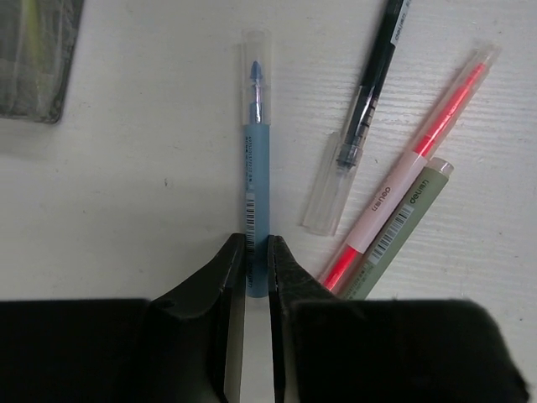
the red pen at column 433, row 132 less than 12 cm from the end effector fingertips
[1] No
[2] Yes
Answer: [2] Yes
